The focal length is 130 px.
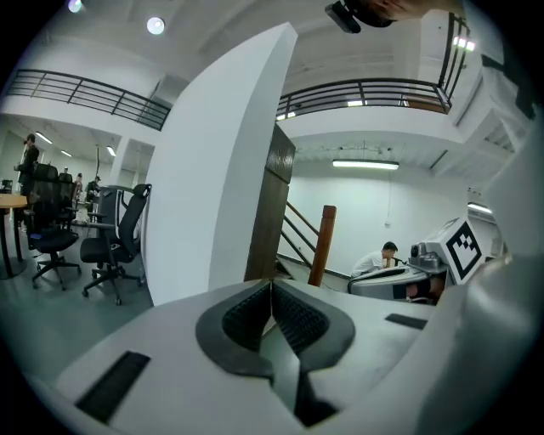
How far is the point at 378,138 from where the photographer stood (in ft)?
4.17

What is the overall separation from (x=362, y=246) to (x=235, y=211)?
281.4 cm

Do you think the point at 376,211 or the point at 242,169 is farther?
the point at 376,211

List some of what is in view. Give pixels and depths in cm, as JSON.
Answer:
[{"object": "white wall", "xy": [222, 170], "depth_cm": 24.2}]

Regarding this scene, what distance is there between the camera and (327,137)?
5.358ft

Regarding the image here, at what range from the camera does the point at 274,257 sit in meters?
0.41

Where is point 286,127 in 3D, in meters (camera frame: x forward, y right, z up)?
(1.945, 0.265, 1.538)

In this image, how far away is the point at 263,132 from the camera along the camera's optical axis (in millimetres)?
285

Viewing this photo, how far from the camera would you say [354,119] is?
4.338 feet

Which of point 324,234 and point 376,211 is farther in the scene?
point 376,211

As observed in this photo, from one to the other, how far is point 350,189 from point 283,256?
7.362ft

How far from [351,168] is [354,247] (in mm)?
1688

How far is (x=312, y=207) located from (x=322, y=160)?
115.3cm

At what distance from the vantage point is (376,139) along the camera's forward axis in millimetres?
1321

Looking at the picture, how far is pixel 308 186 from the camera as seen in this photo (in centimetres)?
298.2

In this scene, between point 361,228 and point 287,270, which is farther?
point 361,228

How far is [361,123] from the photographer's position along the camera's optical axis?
1.27 meters

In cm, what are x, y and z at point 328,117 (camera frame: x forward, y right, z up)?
(152.7, 85.7, 147.4)
